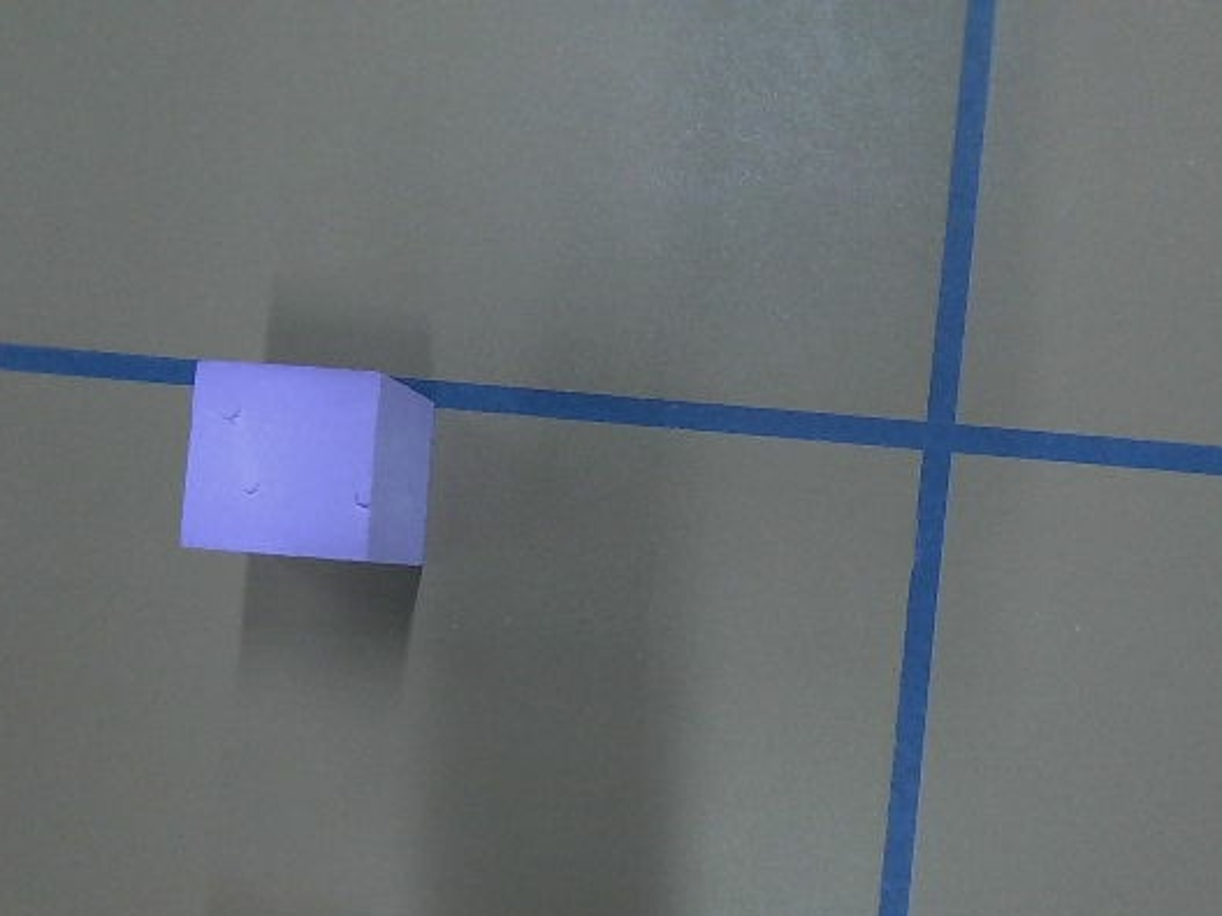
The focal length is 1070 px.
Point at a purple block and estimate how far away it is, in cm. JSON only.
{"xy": [311, 458], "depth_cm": 33.8}
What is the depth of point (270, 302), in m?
0.403
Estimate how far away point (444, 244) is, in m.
0.399
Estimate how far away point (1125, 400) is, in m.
0.378
